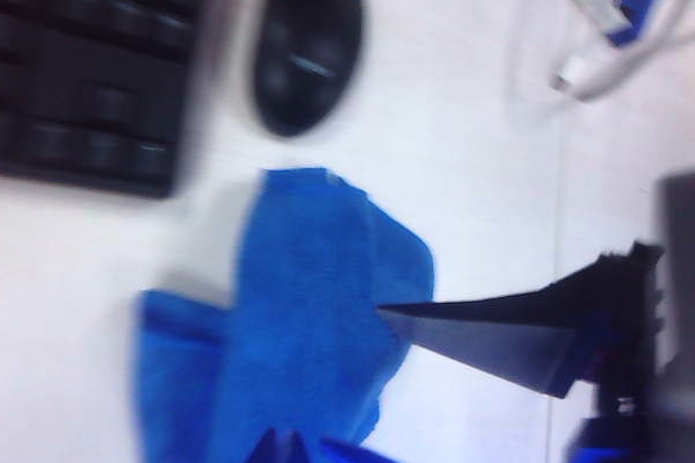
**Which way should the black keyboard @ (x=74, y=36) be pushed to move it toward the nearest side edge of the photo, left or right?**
left

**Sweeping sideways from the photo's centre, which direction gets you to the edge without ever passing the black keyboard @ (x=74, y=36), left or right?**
right

